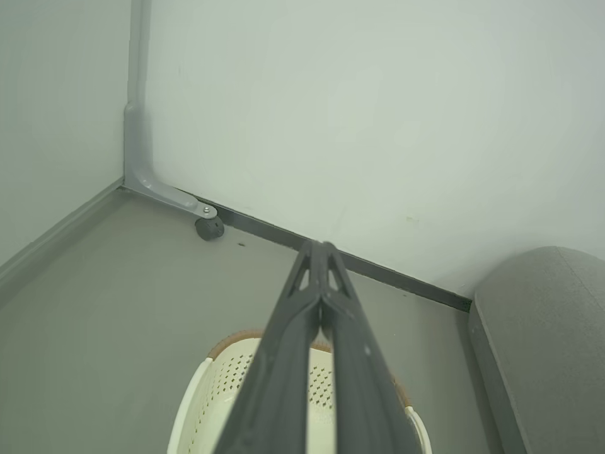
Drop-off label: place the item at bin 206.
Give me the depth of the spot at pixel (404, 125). 603 millimetres.
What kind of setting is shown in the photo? It is the corner of an indoor room with a plain grey floor and pale walls.
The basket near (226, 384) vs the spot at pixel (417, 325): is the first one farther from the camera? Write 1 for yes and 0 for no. 0
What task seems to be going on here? Possibly reaching into or placing something in a basket
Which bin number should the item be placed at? Bin 206
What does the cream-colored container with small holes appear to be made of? Plastic
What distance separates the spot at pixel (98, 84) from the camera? 523 millimetres.
